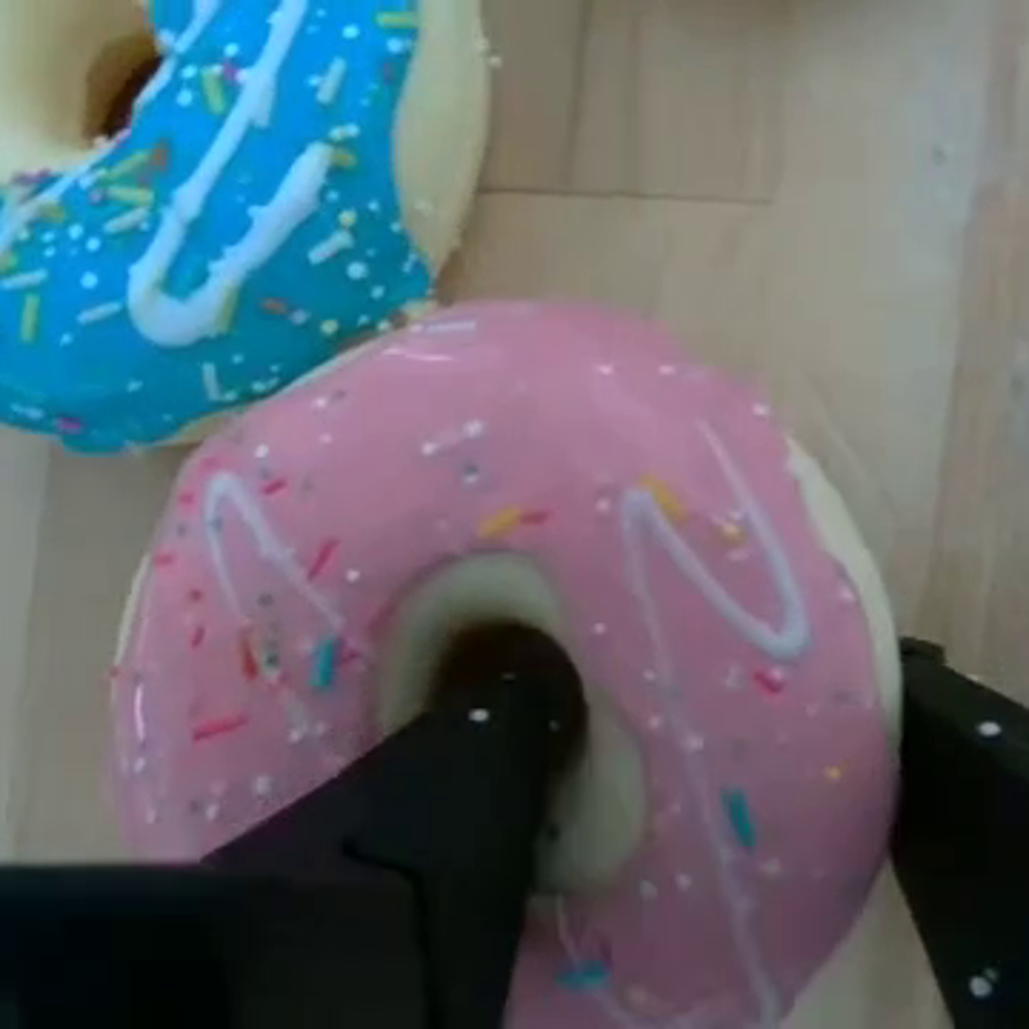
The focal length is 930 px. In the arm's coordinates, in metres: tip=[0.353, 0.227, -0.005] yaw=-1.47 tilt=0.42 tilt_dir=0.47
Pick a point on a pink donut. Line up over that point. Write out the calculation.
Pink donut: pixel (527, 644)
Going straight down, the gripper lands at: (706, 675)
Offset right in the image ~ -0.016 m
Offset up in the image ~ 0.006 m
Image right, in the arm's axes = (cos(yaw), sin(yaw)) = (cos(-1.47), sin(-1.47)) = (0.101, -0.995)
Image up, in the arm's axes = (-sin(yaw), cos(yaw)) = (0.995, 0.101)
Move = offset right * image right + offset up * image up = -0.016 * (0.101, -0.995) + 0.006 * (0.995, 0.101) = (0.004, 0.017) m
Goal = tip + move = (0.353, 0.227) + (0.004, 0.017) = (0.357, 0.244) m
Distance to move = sqrt(0.004**2 + 0.017**2) = 0.017 m
Lined up before the move (within 0.02 m)? 0.017 < 0.02, so yes
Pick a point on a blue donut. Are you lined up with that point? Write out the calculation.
Blue donut: pixel (127, 198)
Going straight down, the gripper lands at: (706, 675)
Offset right in the image ~ -0.054 m
Offset up in the image ~ 0.049 m
Image right, in the arm's axes = (cos(yaw), sin(yaw)) = (cos(-1.47), sin(-1.47)) = (0.101, -0.995)
Image up, in the arm's axes = (-sin(yaw), cos(yaw)) = (0.995, 0.101)
Move = offset right * image right + offset up * image up = -0.054 * (0.101, -0.995) + 0.049 * (0.995, 0.101) = (0.043, 0.059) m
Goal = tip + move = (0.353, 0.227) + (0.043, 0.059) = (0.396, 0.286) m
Distance to move = sqrt(0.043**2 + 0.059**2) = 0.073 m
Lined up (within 0.02 m)? 0.073 >= 0.02, so no
